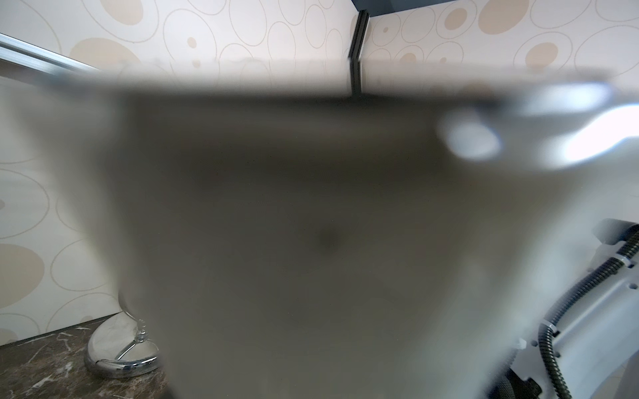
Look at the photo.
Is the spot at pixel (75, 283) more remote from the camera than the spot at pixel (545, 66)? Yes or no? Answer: No.
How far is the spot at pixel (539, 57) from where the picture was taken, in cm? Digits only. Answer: 55.2
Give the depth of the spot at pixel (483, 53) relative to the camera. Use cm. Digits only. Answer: 61.8
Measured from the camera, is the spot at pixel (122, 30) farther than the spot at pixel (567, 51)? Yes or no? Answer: No.
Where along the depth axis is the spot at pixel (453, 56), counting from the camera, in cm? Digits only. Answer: 66.4
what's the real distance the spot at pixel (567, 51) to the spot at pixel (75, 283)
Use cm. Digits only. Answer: 116.0
